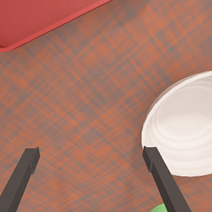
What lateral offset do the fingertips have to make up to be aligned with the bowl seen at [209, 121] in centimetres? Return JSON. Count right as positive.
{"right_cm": 12.3}
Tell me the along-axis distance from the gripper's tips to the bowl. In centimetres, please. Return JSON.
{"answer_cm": 4.4}
